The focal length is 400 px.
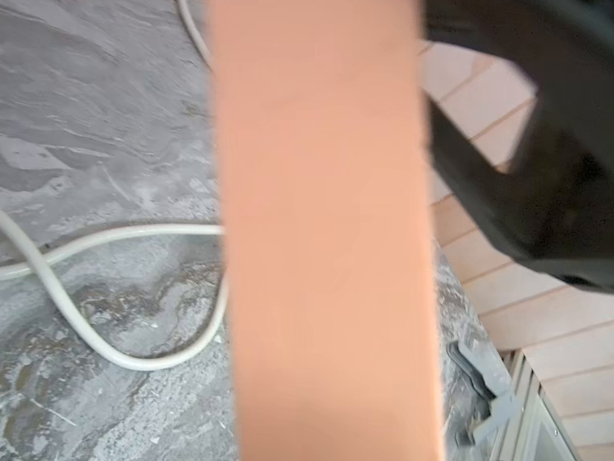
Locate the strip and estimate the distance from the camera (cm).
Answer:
(326,280), 5.5 cm

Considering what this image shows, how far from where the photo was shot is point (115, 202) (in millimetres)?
303

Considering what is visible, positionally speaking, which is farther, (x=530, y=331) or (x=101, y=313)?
(x=530, y=331)

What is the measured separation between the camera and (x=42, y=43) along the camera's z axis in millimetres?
319

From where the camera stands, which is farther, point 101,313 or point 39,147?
point 39,147

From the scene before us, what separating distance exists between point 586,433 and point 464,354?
34.0 centimetres

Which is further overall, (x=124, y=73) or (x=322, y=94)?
(x=124, y=73)

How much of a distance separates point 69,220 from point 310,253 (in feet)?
0.882

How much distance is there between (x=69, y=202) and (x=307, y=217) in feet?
0.898

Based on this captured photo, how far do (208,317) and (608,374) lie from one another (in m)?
0.610

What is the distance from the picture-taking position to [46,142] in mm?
292

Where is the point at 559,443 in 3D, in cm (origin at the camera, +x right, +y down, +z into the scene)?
(42.2, 33.2, 58.6)

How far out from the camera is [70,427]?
234 millimetres

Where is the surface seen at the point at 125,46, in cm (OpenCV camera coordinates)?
(-14.2, -13.5, 36.2)

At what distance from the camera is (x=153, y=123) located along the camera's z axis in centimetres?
34.9

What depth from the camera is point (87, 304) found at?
265 millimetres

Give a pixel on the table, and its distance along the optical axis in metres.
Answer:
[3, 233], 0.256 metres

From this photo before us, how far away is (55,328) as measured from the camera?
0.250 meters

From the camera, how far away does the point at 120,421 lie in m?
0.248
